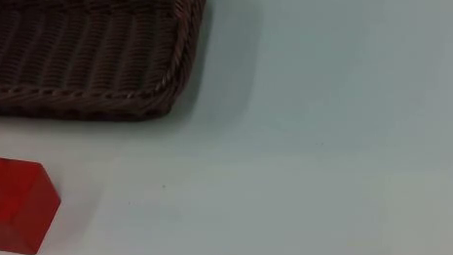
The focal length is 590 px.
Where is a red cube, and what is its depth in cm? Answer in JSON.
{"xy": [8, 198], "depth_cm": 40.6}
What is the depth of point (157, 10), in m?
0.581
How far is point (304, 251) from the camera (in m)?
0.428
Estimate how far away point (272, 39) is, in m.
0.574
